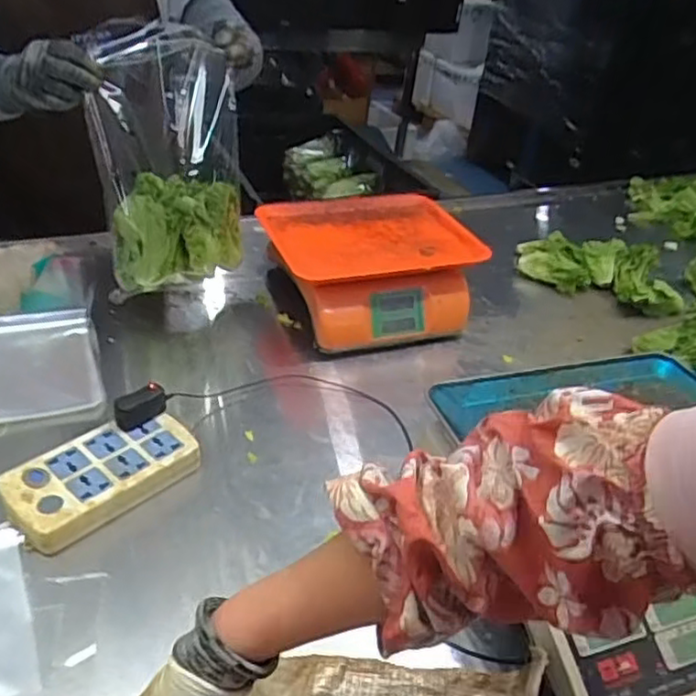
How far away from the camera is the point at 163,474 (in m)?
0.67

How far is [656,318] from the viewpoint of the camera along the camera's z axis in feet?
3.49

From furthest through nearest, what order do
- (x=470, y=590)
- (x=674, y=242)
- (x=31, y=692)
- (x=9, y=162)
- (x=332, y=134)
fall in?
(x=332, y=134), (x=674, y=242), (x=9, y=162), (x=31, y=692), (x=470, y=590)

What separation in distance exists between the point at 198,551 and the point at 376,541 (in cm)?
32.3

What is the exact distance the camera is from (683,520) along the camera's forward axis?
293 millimetres

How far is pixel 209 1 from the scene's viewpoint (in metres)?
1.02

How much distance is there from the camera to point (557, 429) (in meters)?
0.34

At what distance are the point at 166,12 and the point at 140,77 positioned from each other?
0.841ft

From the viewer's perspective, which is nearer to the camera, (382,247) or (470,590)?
(470,590)

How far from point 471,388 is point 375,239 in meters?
0.34

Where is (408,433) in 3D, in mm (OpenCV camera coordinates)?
(72, 102, 782)

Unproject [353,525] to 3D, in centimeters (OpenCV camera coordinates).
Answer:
(0.3, 10.1, 37.3)

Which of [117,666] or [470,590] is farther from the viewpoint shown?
[117,666]

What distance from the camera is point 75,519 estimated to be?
60.7 cm

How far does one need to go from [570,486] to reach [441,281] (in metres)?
0.64

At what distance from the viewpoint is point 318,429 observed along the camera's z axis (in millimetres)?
787

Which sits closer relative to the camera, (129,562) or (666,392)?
(129,562)

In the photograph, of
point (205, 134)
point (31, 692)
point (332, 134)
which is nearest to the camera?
point (31, 692)

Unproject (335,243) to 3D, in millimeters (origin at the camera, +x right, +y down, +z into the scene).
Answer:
(-18, -150, 941)

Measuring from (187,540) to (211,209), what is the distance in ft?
1.42

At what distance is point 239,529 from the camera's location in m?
0.65

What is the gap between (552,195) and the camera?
4.526ft

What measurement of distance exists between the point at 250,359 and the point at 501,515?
57.3 centimetres
